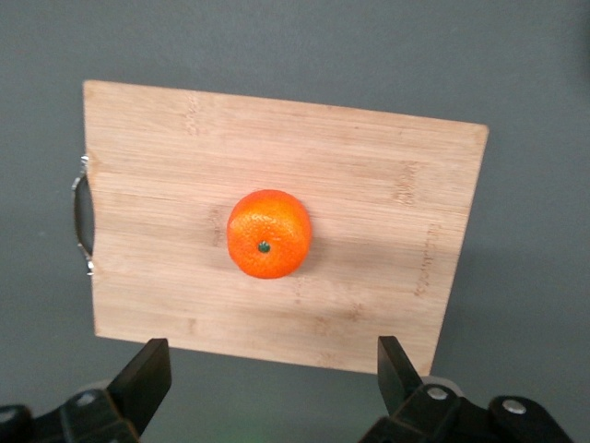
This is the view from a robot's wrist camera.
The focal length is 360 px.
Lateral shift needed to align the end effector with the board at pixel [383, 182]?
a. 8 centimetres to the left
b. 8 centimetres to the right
b
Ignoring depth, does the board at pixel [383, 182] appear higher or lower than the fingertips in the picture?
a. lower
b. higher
b
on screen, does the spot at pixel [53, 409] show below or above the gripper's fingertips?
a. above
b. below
b
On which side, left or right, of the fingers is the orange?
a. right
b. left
b
